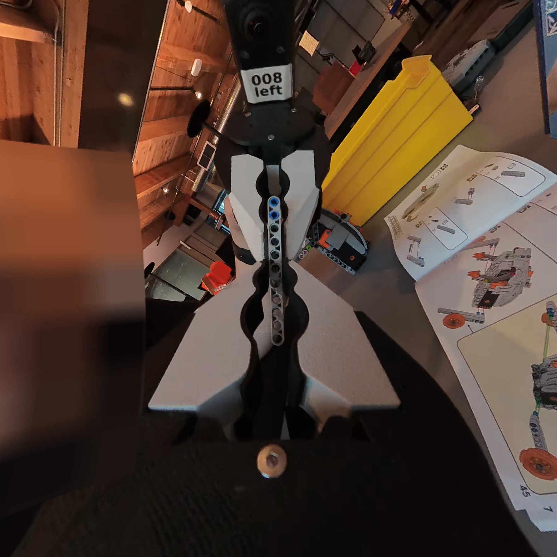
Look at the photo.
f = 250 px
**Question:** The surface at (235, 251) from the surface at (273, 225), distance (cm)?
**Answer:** 20 centimeters

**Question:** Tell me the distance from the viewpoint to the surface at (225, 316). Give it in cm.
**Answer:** 9 centimeters

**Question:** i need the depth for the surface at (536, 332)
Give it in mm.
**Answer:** 148 millimeters

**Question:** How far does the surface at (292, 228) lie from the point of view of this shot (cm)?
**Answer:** 16 centimeters

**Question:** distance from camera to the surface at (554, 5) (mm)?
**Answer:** 151 millimeters

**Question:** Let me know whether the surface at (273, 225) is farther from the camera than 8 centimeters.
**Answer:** yes

